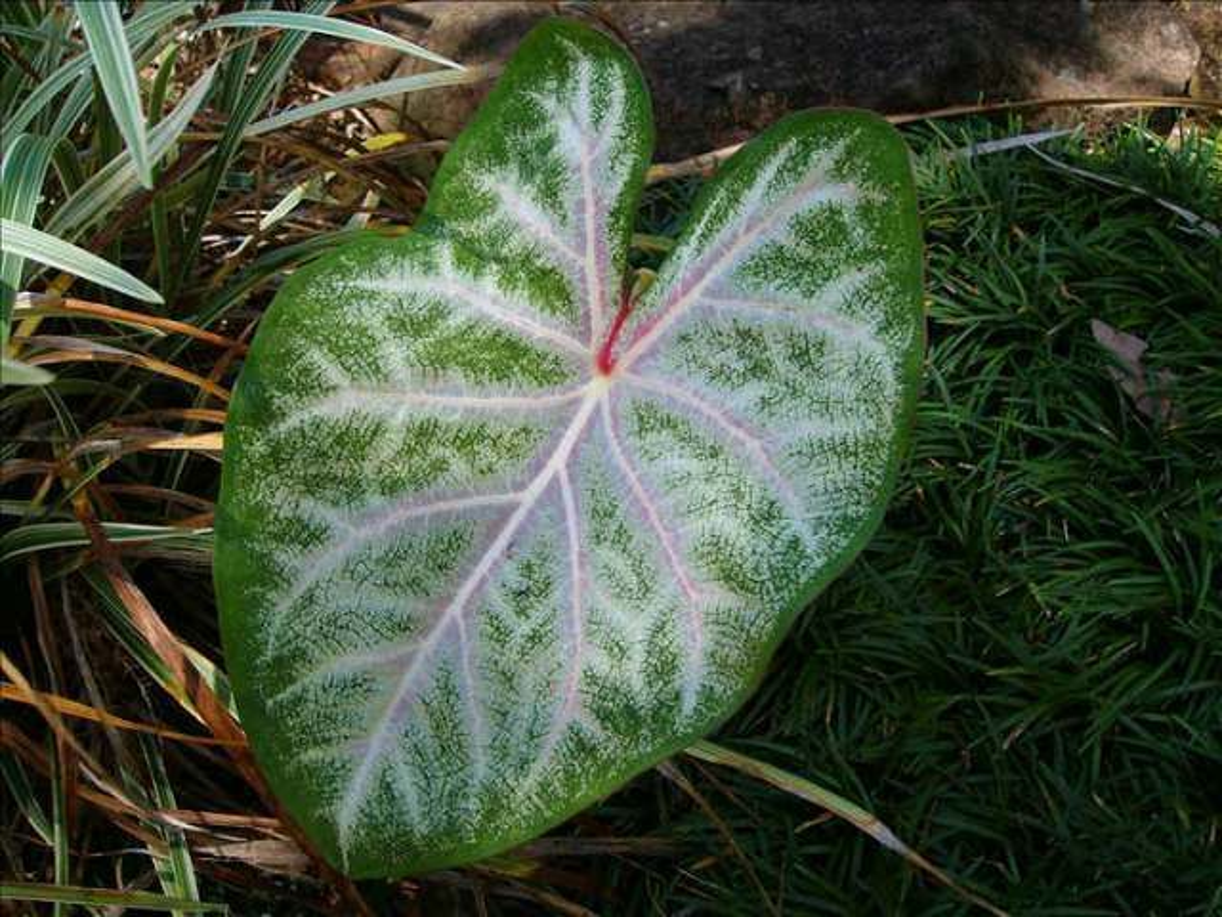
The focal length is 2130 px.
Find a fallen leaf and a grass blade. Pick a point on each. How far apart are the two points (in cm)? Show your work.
Fallen leaf: at (1135, 371), depth ≈ 81.3 cm
Grass blade: at (327, 29), depth ≈ 74.4 cm
Offset across the image ≈ 32.1 cm
Depth offset = 81.3 - 74.4 = 6.9 cm
Straight-line distance = √(offset across the image² + depth offset²) = √(32.1² + 6.9²) = 32.8 cm
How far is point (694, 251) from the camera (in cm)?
62.8
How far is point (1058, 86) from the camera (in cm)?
98.3
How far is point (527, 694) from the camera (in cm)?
60.8
